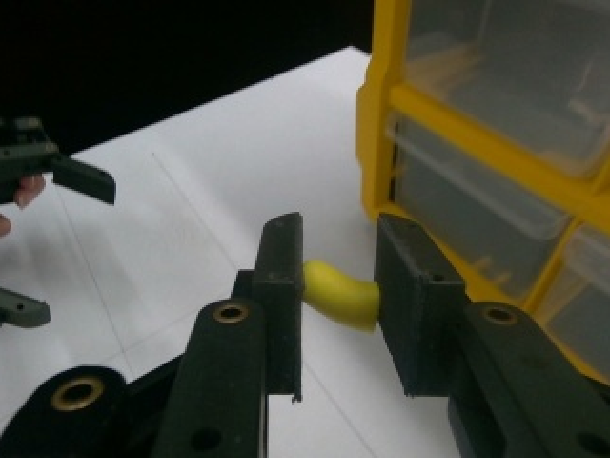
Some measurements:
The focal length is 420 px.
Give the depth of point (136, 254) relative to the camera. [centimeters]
Around 32.5 centimetres

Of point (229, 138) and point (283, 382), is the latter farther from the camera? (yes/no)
No

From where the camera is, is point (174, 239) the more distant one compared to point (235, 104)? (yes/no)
No

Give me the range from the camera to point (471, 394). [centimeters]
Around 7.0 centimetres

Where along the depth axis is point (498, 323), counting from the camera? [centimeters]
Around 7.0 centimetres

